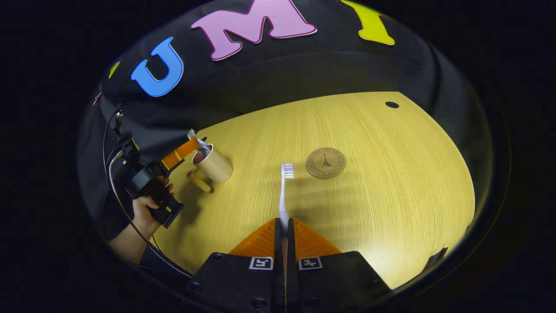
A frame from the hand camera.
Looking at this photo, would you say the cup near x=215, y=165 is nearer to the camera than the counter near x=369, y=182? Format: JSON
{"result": false}
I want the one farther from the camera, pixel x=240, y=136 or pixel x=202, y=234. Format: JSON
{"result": "pixel x=240, y=136"}
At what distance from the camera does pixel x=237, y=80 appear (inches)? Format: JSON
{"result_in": 16.8}
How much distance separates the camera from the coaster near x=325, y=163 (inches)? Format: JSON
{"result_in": 12.2}
